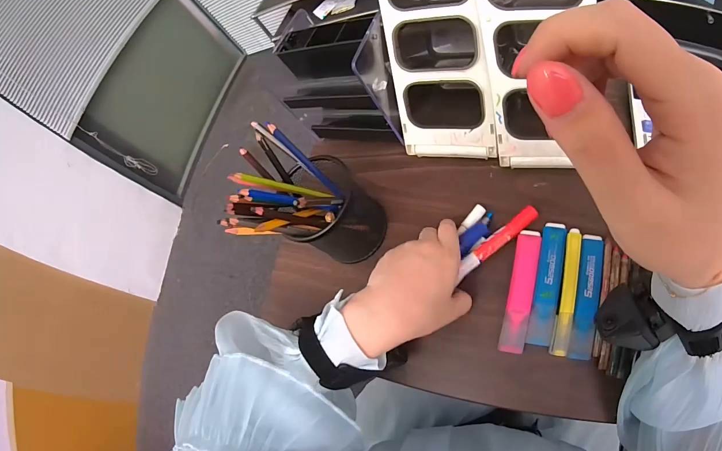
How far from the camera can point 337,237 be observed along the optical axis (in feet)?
1.285

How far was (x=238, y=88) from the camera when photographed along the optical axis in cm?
186.5

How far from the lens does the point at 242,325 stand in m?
0.332

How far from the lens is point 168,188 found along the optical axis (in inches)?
66.83

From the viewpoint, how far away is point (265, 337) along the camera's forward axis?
0.996 ft

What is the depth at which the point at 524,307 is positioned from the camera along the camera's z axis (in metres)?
0.297

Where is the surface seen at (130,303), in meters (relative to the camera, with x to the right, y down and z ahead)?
(-1.158, 0.372, 1.457)

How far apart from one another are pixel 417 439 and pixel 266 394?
158 mm

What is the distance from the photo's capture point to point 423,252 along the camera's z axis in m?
0.290

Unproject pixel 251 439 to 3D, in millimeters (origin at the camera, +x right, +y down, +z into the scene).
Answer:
(-91, 168, 234)

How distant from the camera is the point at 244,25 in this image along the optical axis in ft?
5.949

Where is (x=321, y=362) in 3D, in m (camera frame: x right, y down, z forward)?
(-0.034, 0.109, 0.268)

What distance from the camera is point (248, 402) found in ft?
0.808
